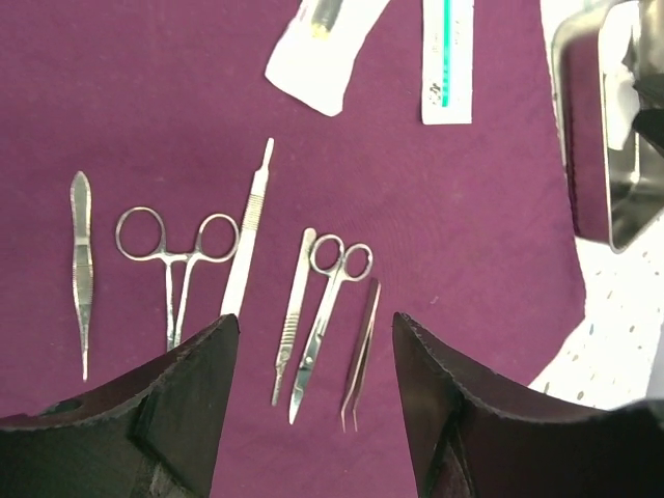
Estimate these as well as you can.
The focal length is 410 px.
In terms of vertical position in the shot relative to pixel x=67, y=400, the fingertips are further up.
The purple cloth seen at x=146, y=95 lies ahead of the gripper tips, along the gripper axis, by 4 inches.
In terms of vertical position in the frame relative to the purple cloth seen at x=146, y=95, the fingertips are further down.
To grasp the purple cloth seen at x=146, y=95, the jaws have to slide left.
